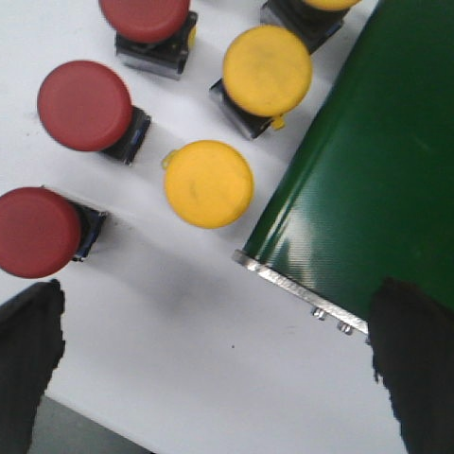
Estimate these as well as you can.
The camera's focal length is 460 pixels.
- Which direction, left or right, aligns the end effector with the yellow button at pixel [267, 61]?
A. left
B. right
- B
- What planar move lines the claw up with the red button at pixel [83, 103], no forward motion?
A. left by 0.05 metres, down by 0.04 metres
B. right by 0.05 metres, down by 0.04 metres
C. left by 0.05 metres, up by 0.04 metres
D. right by 0.05 metres, up by 0.04 metres
- C
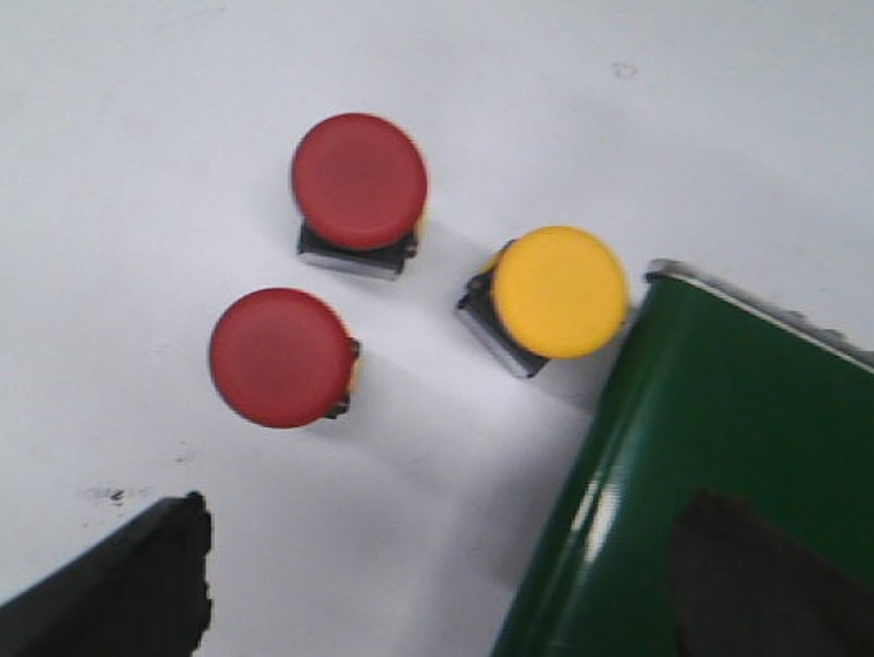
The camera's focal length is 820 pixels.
- Which direction, left or right, aligns the end effector with the red button at pixel [358, 173]?
A. right
B. left
- B
- What planar move lines the claw up with the yellow button at pixel [562, 291], no forward motion?
A. left by 0.04 metres, up by 0.01 metres
B. right by 0.04 metres, up by 0.01 metres
- B
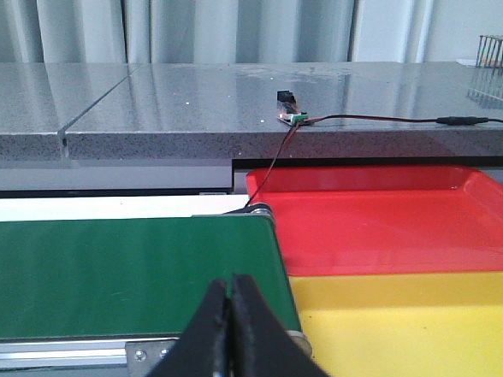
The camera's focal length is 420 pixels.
- Which direction, left or right, aligns the end effector with the red tray at pixel [347, 220]?
A. right
B. left
- A
- What planar move lines the claw up with the yellow tray at pixel [409, 341], no forward motion?
A. right by 0.14 metres, up by 0.16 metres
B. right by 0.14 metres, down by 0.16 metres
C. left by 0.14 metres, down by 0.16 metres
D. left by 0.14 metres, up by 0.16 metres
- B
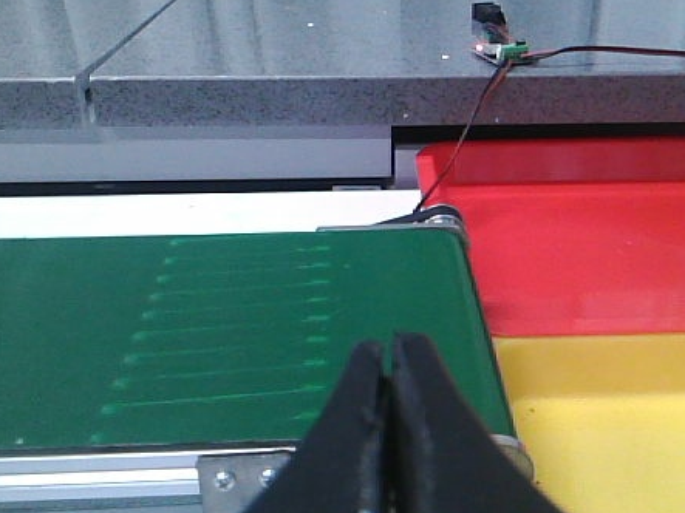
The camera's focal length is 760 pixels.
- Which direction, left or right, aligns the end effector with the green conveyor belt at pixel [107, 340]?
A. right
B. left
- B
